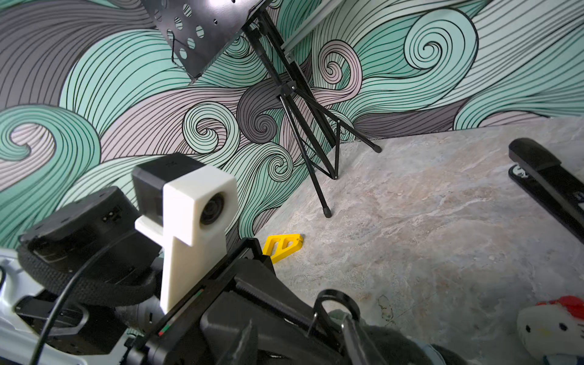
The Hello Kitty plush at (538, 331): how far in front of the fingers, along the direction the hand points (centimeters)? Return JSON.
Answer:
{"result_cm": 5.0}
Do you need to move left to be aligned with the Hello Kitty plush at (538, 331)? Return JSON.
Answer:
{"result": false}
